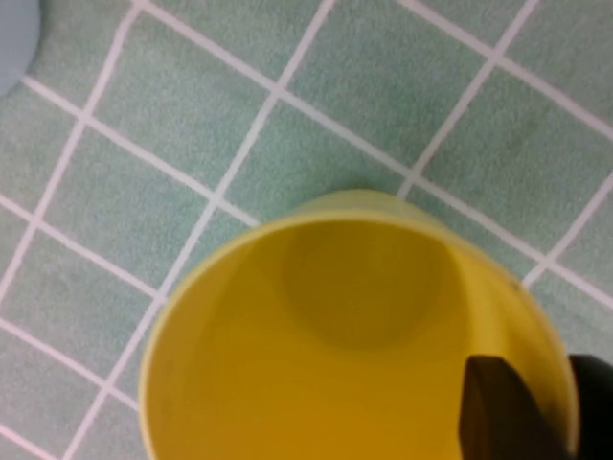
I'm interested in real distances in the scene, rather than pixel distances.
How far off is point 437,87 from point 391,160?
0.085 ft

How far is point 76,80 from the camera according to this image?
0.188 metres

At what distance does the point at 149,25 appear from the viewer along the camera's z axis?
0.182m

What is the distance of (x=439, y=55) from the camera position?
0.580ft

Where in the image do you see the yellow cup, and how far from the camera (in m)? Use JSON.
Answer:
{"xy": [316, 356], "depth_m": 0.189}

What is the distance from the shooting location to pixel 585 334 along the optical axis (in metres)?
0.195

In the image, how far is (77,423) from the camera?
22.1 cm

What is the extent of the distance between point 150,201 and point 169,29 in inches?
2.19

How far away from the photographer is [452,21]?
17.4 cm

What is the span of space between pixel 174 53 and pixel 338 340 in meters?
0.109

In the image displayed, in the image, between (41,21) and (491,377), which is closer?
(491,377)

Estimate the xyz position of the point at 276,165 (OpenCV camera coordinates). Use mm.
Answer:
(-7, -23, 189)

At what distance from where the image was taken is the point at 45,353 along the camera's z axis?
0.706 ft

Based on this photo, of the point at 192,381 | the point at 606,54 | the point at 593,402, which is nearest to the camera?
the point at 593,402

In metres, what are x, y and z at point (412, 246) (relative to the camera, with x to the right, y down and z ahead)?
(0.038, 0.003, 0.194)

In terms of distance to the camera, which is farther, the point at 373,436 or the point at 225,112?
the point at 225,112

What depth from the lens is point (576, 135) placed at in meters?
0.180

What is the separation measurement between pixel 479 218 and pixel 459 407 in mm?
65
